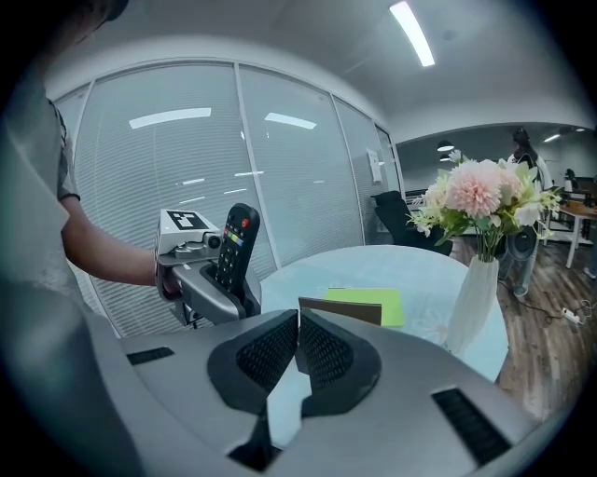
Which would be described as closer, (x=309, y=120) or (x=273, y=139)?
(x=273, y=139)

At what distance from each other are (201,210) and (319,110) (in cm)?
140.4

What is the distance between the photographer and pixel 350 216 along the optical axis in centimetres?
139.4

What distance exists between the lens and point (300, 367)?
0.241 meters

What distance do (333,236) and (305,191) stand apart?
1.556 ft

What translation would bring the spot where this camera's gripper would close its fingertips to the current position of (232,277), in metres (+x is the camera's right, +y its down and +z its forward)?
(-0.054, -0.018, 0.014)

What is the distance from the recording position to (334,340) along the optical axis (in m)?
0.063

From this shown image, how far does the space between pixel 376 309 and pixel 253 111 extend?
3.984 ft

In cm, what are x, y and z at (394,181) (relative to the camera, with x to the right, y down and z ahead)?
(187.1, -115.3, 236.0)

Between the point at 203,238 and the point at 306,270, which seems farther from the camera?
the point at 306,270

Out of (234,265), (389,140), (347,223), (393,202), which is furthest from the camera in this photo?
(389,140)

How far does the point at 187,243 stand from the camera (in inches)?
6.13

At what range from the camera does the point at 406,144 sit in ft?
8.033

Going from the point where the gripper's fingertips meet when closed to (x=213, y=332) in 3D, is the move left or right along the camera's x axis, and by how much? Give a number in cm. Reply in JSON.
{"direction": "left", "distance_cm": 3.8}

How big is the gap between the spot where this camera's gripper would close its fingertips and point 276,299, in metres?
0.505

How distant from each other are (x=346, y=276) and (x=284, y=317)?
0.576 meters

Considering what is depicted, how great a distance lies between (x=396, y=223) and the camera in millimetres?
1521

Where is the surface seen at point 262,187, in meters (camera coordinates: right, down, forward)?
(-0.228, -0.324, 0.835)

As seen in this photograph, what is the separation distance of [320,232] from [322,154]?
70.0cm

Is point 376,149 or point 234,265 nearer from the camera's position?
point 234,265

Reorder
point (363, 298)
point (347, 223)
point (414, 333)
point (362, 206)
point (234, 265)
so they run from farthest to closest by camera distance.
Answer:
1. point (362, 206)
2. point (347, 223)
3. point (363, 298)
4. point (414, 333)
5. point (234, 265)

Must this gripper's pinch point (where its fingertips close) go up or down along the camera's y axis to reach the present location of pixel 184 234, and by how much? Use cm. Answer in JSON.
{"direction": "up", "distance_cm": 6.0}

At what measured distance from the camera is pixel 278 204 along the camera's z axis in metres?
0.907

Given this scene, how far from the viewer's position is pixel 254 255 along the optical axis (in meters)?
0.829

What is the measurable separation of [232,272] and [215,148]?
86.9cm

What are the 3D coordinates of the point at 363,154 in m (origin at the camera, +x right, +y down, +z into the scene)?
(0.829, -1.107, 1.570)

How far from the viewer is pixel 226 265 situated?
4.96 inches
